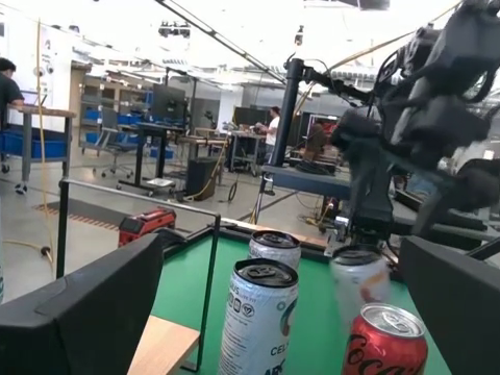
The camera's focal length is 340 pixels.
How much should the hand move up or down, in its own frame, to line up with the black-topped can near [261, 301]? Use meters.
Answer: 0.109 down
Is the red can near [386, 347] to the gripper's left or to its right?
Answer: right
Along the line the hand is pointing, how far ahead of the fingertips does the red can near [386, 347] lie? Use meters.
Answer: 0.119
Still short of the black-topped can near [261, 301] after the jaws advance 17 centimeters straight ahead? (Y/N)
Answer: N
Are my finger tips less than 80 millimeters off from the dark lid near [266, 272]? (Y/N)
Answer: N
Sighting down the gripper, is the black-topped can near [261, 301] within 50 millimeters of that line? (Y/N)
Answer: N
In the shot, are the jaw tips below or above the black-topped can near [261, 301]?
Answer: above
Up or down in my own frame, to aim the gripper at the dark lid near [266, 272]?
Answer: down
